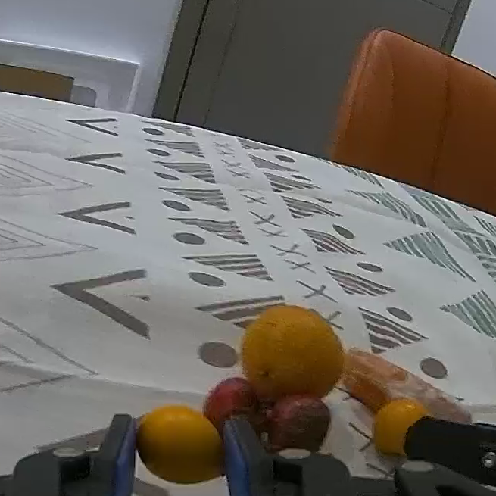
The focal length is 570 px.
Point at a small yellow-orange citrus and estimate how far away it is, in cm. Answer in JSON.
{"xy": [182, 445], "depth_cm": 14.0}
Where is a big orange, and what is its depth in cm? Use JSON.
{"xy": [291, 354], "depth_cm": 21.1}
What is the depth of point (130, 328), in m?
0.241
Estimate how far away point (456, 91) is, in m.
0.796
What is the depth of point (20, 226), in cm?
28.7
